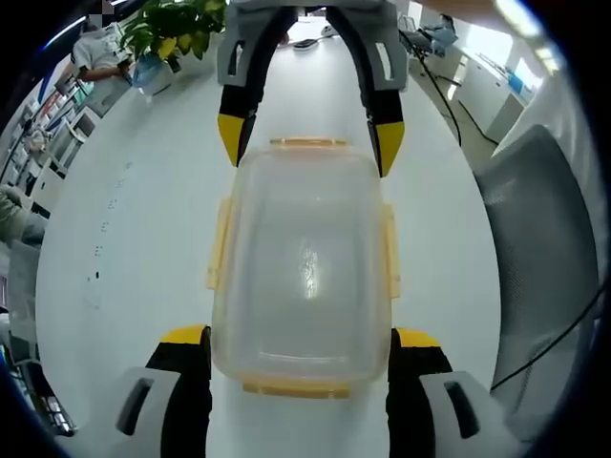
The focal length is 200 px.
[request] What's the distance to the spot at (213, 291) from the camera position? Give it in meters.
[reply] Estimated at 0.187 m.
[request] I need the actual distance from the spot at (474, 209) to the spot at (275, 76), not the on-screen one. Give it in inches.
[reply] Close to 17.6 in.
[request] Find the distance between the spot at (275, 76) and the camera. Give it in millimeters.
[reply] Roughly 333 mm.
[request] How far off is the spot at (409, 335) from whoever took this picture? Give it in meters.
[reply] About 0.088 m from the camera.
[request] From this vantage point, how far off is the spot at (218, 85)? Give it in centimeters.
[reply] 34.2 cm or so.
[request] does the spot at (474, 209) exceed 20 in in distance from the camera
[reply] No
